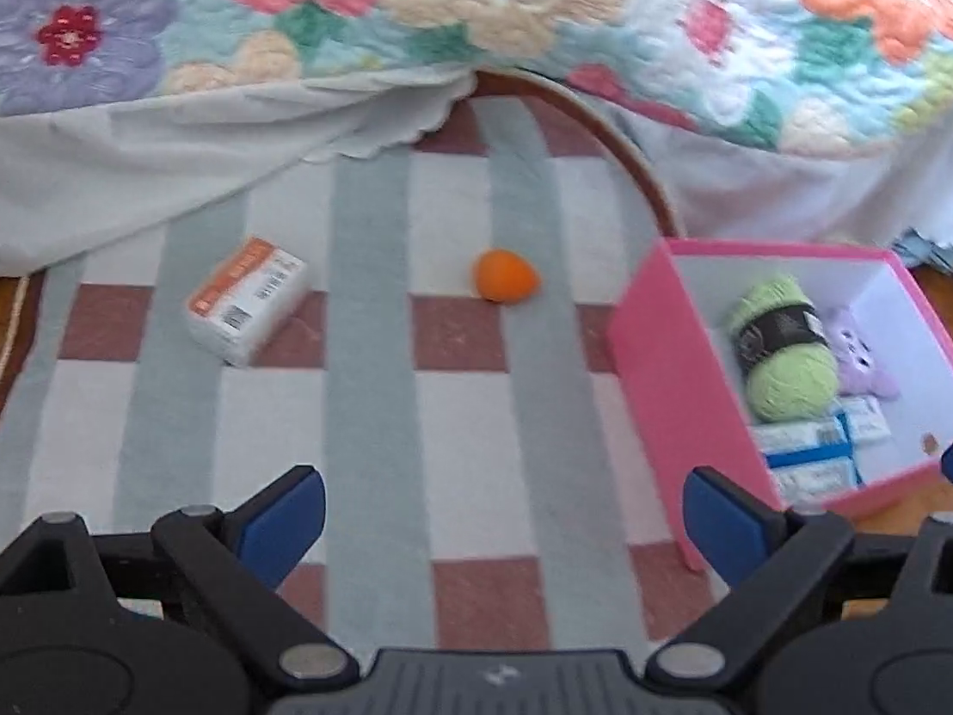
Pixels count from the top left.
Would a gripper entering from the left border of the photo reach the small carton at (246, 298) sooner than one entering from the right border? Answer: yes
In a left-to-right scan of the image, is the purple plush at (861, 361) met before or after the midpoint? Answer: after
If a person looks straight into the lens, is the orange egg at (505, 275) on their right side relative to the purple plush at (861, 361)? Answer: yes
